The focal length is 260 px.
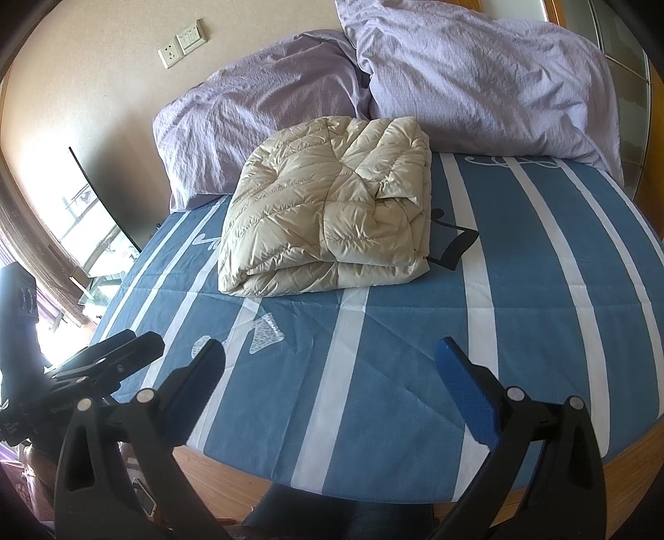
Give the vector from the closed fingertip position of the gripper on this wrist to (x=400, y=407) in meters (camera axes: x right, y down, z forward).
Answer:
(0.055, 0.074, 0.053)

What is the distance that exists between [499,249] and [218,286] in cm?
36.4

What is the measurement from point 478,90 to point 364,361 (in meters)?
0.469

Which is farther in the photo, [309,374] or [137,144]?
[137,144]

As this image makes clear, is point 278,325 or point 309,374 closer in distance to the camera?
point 309,374

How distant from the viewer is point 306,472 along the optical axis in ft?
0.532

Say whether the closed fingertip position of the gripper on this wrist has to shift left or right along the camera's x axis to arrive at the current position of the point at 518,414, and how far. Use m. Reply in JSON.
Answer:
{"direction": "right", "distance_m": 0.052}

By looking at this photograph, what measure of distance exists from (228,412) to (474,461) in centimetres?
23.0

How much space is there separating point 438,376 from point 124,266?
49.45 inches

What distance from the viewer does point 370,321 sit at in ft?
0.807

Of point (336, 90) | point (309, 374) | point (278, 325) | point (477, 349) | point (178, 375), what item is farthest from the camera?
point (336, 90)

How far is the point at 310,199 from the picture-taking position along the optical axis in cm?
25.8

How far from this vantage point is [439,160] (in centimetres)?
42.0

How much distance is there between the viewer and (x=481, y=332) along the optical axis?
0.655ft

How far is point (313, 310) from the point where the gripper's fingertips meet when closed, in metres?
0.148

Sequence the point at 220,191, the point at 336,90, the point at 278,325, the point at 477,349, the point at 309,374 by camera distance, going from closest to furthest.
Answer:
1. the point at 477,349
2. the point at 309,374
3. the point at 278,325
4. the point at 336,90
5. the point at 220,191

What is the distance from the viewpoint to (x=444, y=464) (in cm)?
13.8

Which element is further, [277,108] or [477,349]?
[277,108]

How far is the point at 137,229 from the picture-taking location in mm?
939

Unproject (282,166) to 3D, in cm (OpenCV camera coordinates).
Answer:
(-7.1, -15.3, 34.4)

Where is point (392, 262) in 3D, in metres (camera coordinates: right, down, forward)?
(0.057, -0.008, 0.234)

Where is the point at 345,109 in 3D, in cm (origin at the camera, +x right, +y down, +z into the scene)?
(2.9, -32.6, 43.7)

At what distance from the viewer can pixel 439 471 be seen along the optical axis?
13.5 centimetres

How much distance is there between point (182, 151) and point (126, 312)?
15.97 inches

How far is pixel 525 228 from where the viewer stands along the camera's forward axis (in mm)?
259

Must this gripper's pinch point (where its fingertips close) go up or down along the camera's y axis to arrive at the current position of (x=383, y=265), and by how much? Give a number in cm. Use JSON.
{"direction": "up", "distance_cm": 4.3}

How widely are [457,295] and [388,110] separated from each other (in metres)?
0.371
